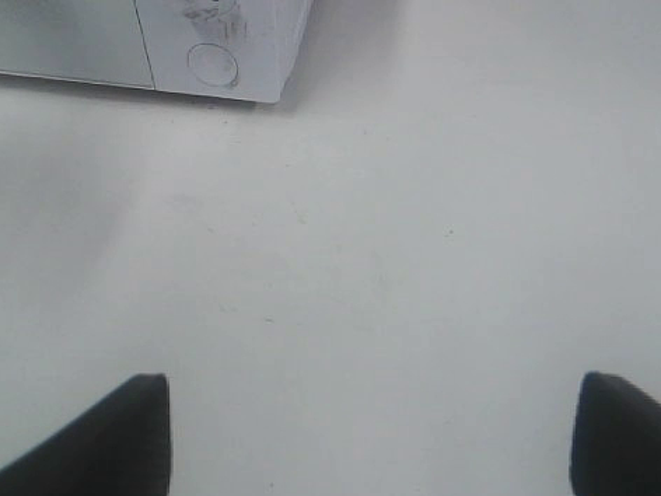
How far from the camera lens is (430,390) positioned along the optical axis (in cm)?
39.0

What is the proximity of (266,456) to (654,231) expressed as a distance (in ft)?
0.972

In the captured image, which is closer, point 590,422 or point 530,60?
point 590,422

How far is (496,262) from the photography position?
1.464 feet

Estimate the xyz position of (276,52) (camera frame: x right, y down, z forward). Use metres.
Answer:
(-0.037, -0.135, 0.485)

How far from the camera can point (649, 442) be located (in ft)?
0.302

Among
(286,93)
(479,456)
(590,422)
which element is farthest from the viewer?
(286,93)

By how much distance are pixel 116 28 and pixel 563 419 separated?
1.254 ft

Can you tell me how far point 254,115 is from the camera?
536 mm

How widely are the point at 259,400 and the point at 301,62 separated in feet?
0.998

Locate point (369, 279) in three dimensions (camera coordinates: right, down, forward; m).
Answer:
(0.024, 0.020, 0.438)

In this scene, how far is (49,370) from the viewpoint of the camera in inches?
15.70

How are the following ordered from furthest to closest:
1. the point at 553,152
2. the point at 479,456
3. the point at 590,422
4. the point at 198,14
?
the point at 553,152 → the point at 198,14 → the point at 479,456 → the point at 590,422

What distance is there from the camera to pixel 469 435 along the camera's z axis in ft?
1.226

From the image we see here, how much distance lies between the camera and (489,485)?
1.170ft

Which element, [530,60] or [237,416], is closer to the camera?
[237,416]

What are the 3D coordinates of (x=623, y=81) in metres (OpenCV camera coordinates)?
(0.244, -0.138, 0.570)

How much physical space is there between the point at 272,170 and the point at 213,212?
55 mm

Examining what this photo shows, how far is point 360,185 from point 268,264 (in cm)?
9.2

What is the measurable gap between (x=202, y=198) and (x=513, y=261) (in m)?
0.212

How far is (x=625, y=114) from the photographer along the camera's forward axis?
544mm

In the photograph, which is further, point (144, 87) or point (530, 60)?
point (530, 60)

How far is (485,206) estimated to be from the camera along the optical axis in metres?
0.478
